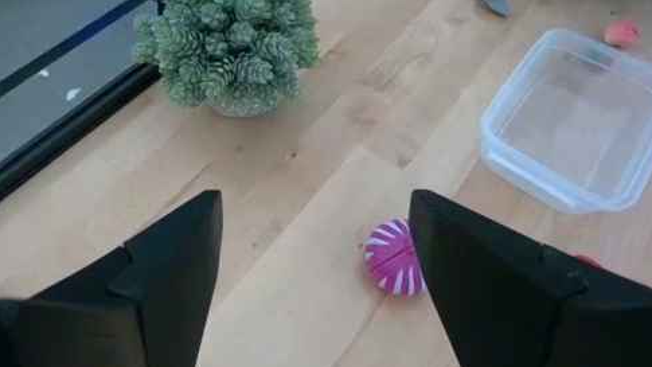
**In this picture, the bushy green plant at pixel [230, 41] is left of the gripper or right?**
left

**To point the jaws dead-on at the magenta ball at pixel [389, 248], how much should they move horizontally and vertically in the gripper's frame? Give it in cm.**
6.7 centimetres to the right / 12.4 centimetres down

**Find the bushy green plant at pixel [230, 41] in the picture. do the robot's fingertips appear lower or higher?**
lower

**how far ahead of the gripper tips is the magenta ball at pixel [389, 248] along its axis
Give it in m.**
0.167 metres

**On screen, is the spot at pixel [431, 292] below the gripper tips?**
yes

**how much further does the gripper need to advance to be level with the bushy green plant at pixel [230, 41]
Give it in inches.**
9.1 inches

